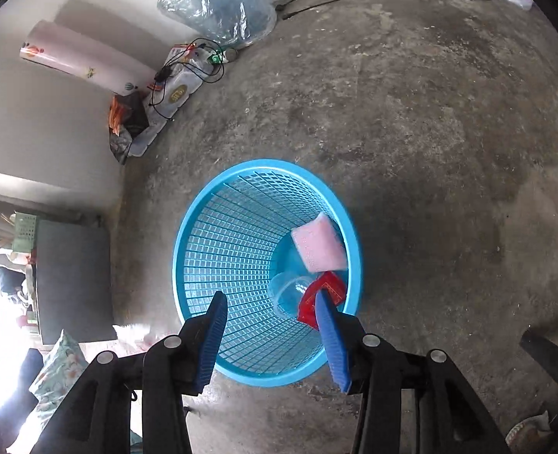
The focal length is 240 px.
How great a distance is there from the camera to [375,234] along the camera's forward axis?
1.246 ft

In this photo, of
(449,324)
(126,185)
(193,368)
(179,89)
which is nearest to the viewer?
(193,368)

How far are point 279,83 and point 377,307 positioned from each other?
57.1 centimetres

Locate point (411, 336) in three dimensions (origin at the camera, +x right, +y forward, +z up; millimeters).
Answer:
(220, 316, -175)

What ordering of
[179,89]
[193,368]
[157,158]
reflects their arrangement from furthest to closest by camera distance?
1. [157,158]
2. [179,89]
3. [193,368]

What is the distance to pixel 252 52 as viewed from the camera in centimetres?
64.3

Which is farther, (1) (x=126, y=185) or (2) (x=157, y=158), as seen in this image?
(1) (x=126, y=185)

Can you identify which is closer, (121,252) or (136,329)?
(136,329)

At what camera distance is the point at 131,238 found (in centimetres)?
82.6

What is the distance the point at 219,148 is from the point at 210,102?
8.61 inches

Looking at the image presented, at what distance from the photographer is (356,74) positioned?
44.1cm

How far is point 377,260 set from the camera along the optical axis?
37.0 cm

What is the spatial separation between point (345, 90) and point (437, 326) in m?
0.50

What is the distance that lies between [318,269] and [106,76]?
1062 mm

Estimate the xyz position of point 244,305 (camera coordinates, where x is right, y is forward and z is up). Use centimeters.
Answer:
(-5.6, 36.8, -12.7)

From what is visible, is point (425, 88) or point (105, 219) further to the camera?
point (105, 219)

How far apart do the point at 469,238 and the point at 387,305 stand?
18.1cm

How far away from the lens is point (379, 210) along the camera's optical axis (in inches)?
15.06

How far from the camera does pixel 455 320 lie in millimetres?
282

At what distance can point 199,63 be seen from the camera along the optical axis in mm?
681

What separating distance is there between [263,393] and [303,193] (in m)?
0.44

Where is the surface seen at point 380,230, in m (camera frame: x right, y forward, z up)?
(0.171, 0.376, -0.005)

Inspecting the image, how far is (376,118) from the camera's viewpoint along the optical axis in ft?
1.34
